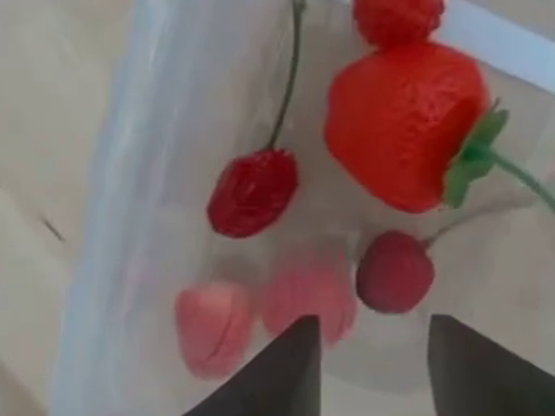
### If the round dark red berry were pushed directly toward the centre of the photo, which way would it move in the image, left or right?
left

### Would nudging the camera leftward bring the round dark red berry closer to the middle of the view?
no

